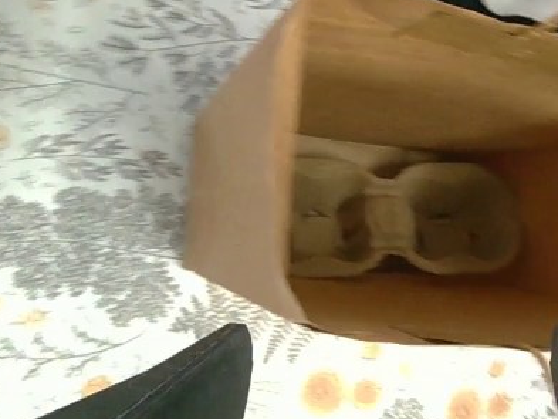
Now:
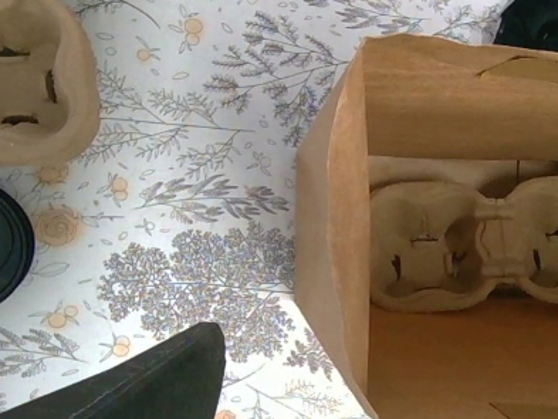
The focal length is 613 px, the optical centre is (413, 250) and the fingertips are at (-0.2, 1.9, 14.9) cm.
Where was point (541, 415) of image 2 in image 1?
[437, 326]
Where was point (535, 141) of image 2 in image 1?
[426, 123]
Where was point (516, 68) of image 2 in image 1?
[431, 29]
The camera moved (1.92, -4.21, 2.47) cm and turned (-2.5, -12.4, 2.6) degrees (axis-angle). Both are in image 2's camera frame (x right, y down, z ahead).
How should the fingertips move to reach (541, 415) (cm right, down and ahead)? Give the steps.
Match in image 1: (437, 326)
Lens distortion: small
With the camera's turn undone = (437, 326) rotated by (2.5, 12.4, -2.6) degrees = (576, 297)
Parallax in y = 297 - 415 = -118 px
Pixels from centre = 297 - 250 = 47 px
Depth = (focal length * move down - pixels from centre * move ahead) / parallax = (613 * (-4.21) - 47 * 2.47) / (-118) = (-2580.73 - 116.09) / (-118) = -2696.82 / (-118) = 22.9 cm
Right of the camera = (x - centre x) * depth / focal length = (541 - 413) * 22.9 / 613 = 4.8 cm
Down from the camera = (y - centre y) * depth / focal length = (415 - 250) * 22.9 / 613 = 6.2 cm
From the fingertips = (right, down, depth) - fingertips = (4.8, 6.2, 22.9) - (-0.2, 1.9, 14.9) = (5.0, 4.3, 8.0) cm
Would closing now pinch that exact spot? no
